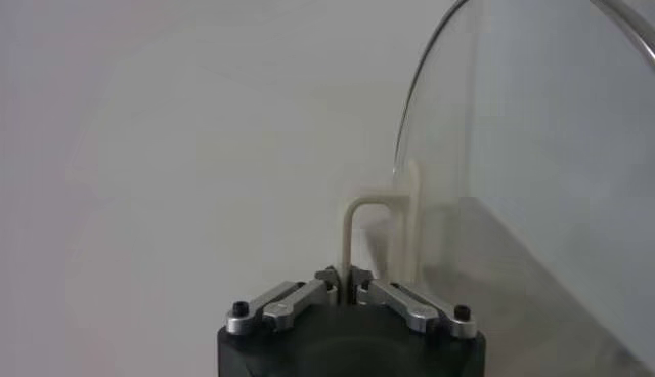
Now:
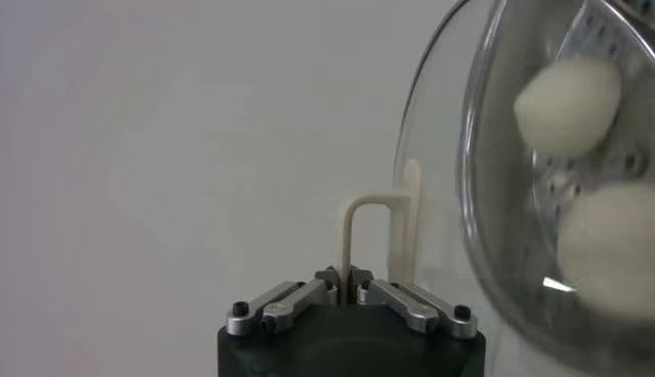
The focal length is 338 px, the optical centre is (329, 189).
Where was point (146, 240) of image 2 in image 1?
[79, 69]
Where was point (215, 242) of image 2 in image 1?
[149, 50]
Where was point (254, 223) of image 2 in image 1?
[181, 14]
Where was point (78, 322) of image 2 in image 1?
[56, 182]
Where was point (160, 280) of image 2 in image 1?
[113, 113]
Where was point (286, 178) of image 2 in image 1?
out of view
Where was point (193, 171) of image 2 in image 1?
out of view
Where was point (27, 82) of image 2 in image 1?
out of view
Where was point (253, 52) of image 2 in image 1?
out of view
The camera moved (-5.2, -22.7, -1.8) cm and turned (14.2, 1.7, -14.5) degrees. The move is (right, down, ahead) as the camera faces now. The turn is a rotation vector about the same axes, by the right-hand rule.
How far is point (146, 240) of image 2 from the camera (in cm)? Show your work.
Match in image 1: (79, 69)
Lens distortion: small
Without the rotation = (79, 69) rotated by (-14.2, -1.7, 14.5) degrees = (109, 100)
Disparity in y = 100 − 240 = -140 px
Pixels from centre = 100 − 189 = -89 px
Depth = (focal length × move down − pixels from centre × move ahead) ÷ disparity = (338 × (-22.7) − (-89) × (-1.8)) ÷ (-140) = (-7672.6 − 160.2) ÷ (-140) = -7832.8 ÷ (-140) = 55.9 cm
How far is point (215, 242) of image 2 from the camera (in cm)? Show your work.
Match in image 1: (149, 50)
Lens distortion: small
Without the rotation = (149, 50) rotated by (-14.2, -1.7, 14.5) degrees = (179, 100)
Disparity in y = 100 − 242 = -142 px
Pixels from centre = 100 − 189 = -89 px
Depth = (focal length × move down − pixels from centre × move ahead) ÷ disparity = (338 × (-22.7) − (-89) × (-1.8)) ÷ (-142) = (-7672.6 − 160.2) ÷ (-142) = -7832.8 ÷ (-142) = 55.2 cm
